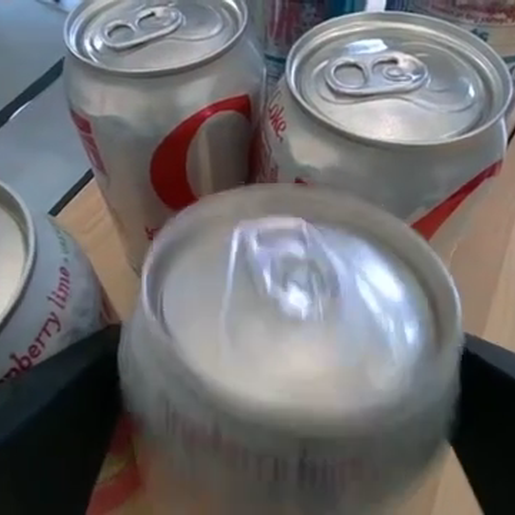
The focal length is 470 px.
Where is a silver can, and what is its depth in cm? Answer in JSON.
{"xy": [162, 73], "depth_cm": 12.4}
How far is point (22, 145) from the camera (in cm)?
160.9
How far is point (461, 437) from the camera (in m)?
0.089
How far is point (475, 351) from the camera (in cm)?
8.7
